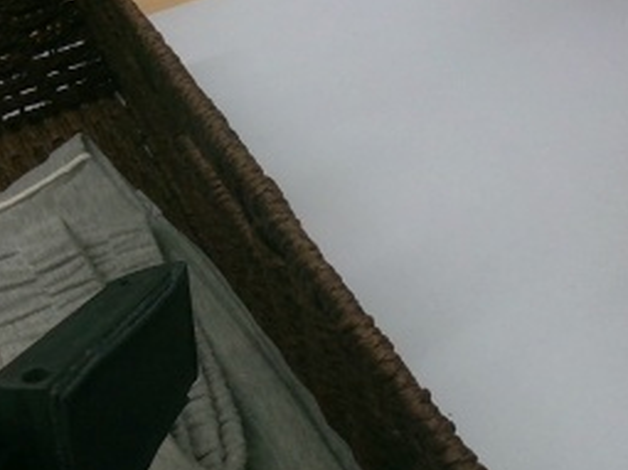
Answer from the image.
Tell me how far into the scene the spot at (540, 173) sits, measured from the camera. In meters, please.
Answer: 0.296 m.
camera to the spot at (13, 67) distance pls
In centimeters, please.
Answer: 31.6 cm.
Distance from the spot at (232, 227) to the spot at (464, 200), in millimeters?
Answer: 148 mm.
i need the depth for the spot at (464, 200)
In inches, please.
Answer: 11.4 in.
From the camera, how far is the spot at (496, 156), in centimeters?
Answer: 30.6 cm.
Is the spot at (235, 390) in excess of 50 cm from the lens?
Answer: No.
